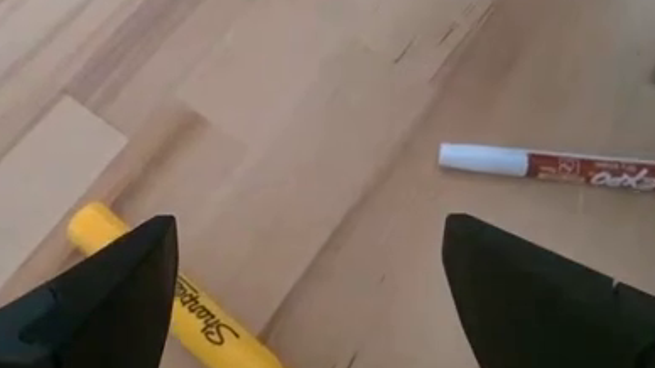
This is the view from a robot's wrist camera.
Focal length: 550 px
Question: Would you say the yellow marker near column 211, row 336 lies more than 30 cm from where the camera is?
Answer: no

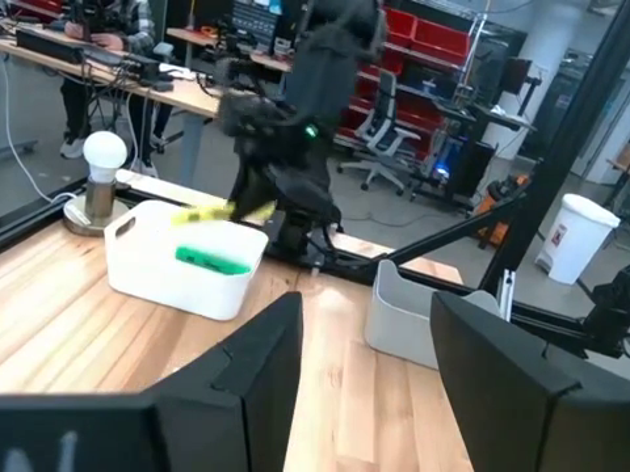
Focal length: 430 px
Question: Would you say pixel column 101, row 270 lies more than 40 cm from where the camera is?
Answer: yes

